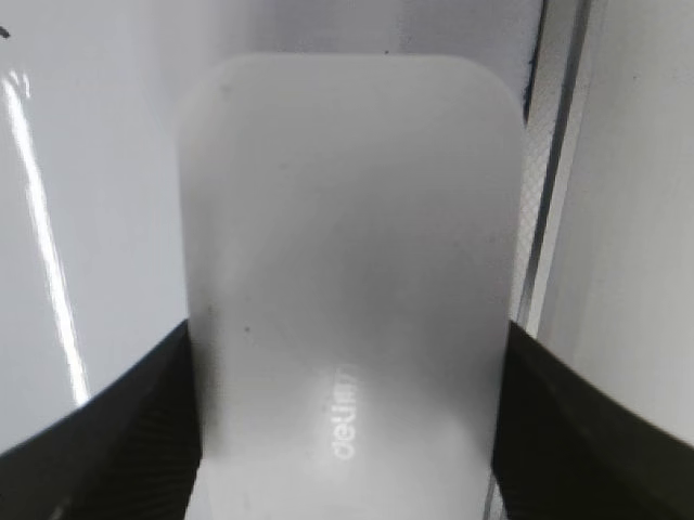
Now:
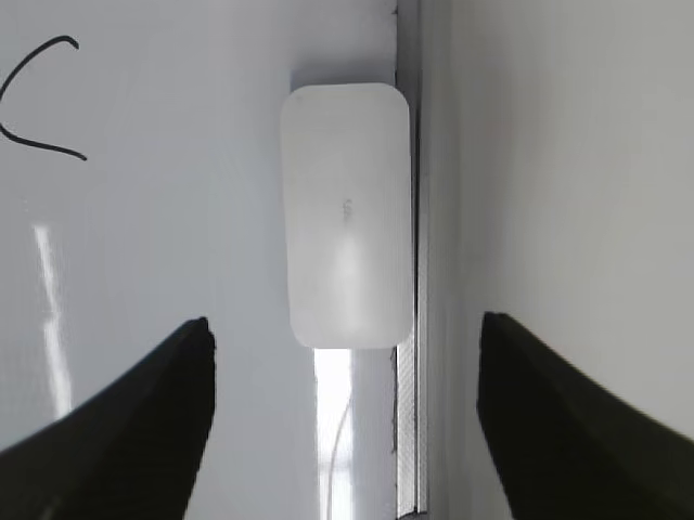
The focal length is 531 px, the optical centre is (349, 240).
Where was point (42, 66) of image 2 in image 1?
out of view
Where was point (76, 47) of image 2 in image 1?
out of view
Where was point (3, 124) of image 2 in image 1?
out of view
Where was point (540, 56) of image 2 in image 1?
out of view
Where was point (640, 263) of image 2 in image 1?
out of view
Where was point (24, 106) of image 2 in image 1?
out of view
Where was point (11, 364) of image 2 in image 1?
out of view
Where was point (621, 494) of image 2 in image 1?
on the gripper
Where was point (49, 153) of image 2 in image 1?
out of view
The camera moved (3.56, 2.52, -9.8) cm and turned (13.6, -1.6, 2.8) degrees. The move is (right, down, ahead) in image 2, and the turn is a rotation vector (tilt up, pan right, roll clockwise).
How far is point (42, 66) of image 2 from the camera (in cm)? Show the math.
Match in image 1: out of view, so can't triangulate
Estimated depth ~ 27.9 cm
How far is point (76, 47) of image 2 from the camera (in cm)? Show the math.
Match in image 1: out of view, so can't triangulate
Estimated depth ~ 27.6 cm
